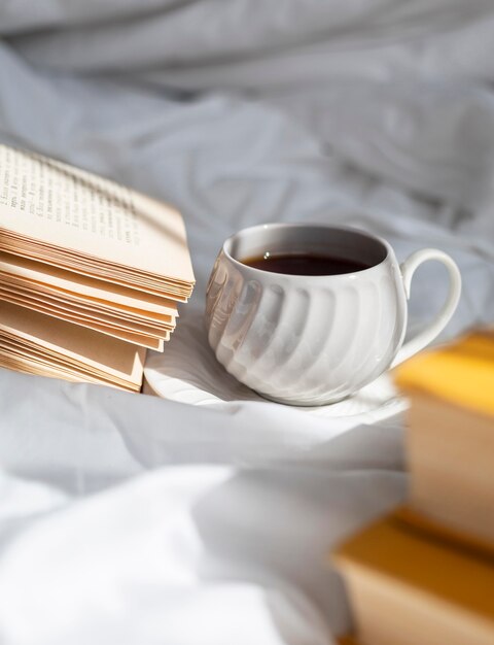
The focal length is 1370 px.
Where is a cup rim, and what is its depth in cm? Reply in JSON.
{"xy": [306, 226], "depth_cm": 66.4}
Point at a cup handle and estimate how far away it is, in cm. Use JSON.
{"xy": [445, 308], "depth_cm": 65.8}
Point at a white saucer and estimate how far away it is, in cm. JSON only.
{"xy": [222, 388], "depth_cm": 64.6}
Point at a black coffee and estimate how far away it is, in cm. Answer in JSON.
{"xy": [305, 264], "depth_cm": 65.3}
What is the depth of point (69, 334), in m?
0.644
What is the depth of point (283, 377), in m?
0.614
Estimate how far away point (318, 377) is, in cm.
61.2
